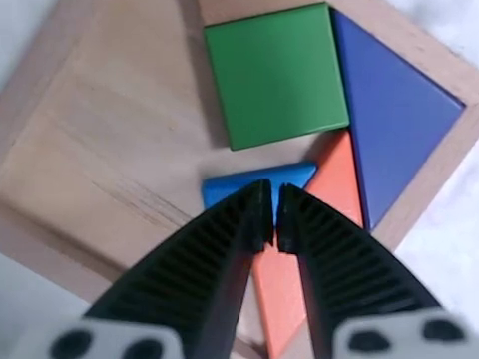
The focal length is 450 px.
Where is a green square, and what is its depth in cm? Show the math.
Location: (275, 61)
Endpoints: (265, 15), (291, 136)
Apparent size = sqrt((291 - 265)**2 + (136 - 15)**2) = 124 px
True size ~ 3.4 cm
Depth = focal length * true size / apparent size = 450 * 3.4 / 124 = 12.3 cm
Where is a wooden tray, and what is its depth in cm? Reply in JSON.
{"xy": [89, 158], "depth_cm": 13.2}
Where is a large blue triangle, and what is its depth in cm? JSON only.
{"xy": [401, 115], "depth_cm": 12.9}
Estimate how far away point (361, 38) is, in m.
0.125
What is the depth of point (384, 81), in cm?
12.7
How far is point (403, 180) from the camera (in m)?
0.132
